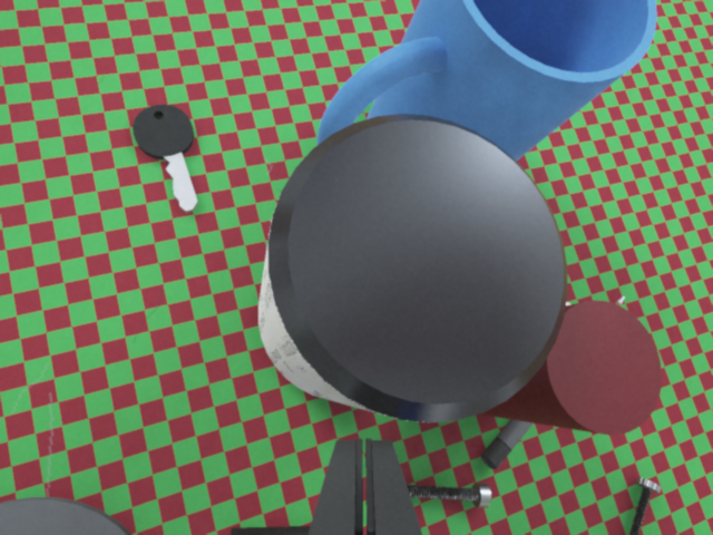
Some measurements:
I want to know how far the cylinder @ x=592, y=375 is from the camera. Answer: ~13.8 cm
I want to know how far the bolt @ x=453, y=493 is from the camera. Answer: ~19.8 cm
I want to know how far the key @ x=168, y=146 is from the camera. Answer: ~20.7 cm
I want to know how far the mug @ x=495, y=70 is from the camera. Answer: ~13.5 cm
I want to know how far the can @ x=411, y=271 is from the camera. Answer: ~10.4 cm
